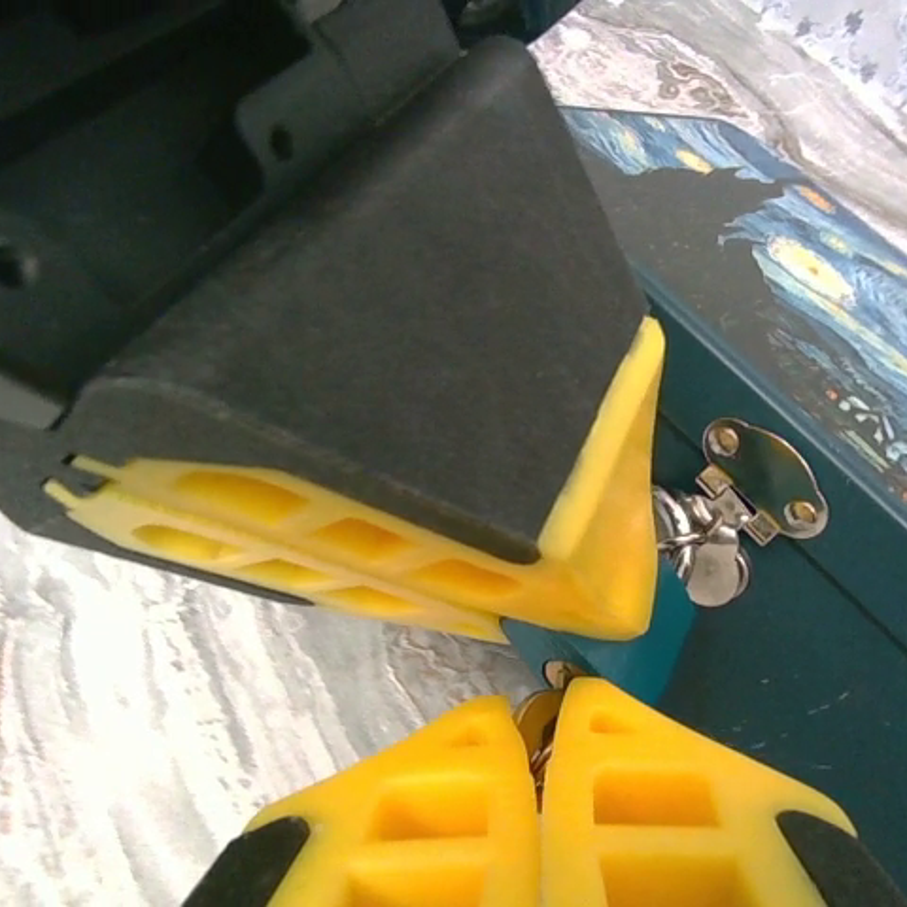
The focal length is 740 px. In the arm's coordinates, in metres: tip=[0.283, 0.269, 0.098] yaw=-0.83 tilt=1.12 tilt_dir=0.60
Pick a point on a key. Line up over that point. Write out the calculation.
Key: pixel (537, 720)
Spot straight below the gripper: (434, 850)
Gap right in the picture ≈ -0.003 m
Gap up in the picture ≈ -0.002 m
Picture right, in the arm's axes = (cos(yaw), sin(yaw)) = (cos(-0.83), sin(-0.83)) = (0.675, -0.738)
Picture up, in the arm's axes = (-sin(yaw), cos(yaw)) = (0.738, 0.675)
Move = gap right × picture right + gap up × picture up = -0.003 × (0.675, -0.738) + (-0.002) × (0.738, 0.675) = (-0.004, 0.001) m
Target = tip + move = (0.283, 0.269) + (-0.004, 0.001) = (0.279, 0.270) m
Length of the move = √((-0.004)² + 0.001²) = 0.004 m
Lined up to begin with (within 0.02 m)? 0.004 < 0.02, so yes
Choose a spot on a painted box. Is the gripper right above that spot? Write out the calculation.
Painted box: pixel (906, 624)
Spot straight below the gripper: (434, 850)
Gap right in the picture ≈ 0.053 m
Gap up in the picture ≈ 0.017 m
Picture right, in the arm's axes = (cos(yaw), sin(yaw)) = (cos(-0.83), sin(-0.83)) = (0.675, -0.738)
Picture up, in the arm's axes = (-sin(yaw), cos(yaw)) = (0.738, 0.675)
Move = gap right × picture right + gap up × picture up = 0.053 × (0.675, -0.738) + 0.017 × (0.738, 0.675) = (0.048, -0.028) m
Target = tip + move = (0.283, 0.269) + (0.048, -0.028) = (0.331, 0.241) m
Length of the move = √(0.048² + (-0.028)²) = 0.056 m
Lined up (within 0.02 m)? 0.056 ≥ 0.02, so no
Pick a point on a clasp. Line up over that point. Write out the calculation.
Clasp: pixel (758, 471)
Spot straight below the gripper: (434, 850)
Gap right in the picture ≈ 0.032 m
Gap up in the picture ≈ 0.038 m
Picture right, in the arm's axes = (cos(yaw), sin(yaw)) = (cos(-0.83), sin(-0.83)) = (0.675, -0.738)
Picture up, in the arm's axes = (-sin(yaw), cos(yaw)) = (0.738, 0.675)
Move = gap right × picture right + gap up × picture up = 0.032 × (0.675, -0.738) + 0.038 × (0.738, 0.675) = (0.050, 0.002) m
Target = tip + move = (0.283, 0.269) + (0.050, 0.002) = (0.333, 0.271) m
Length of the move = √(0.050² + 0.002²) = 0.050 m
Lined up to begin with (within 0.02 m)? 0.050 ≥ 0.02, so no
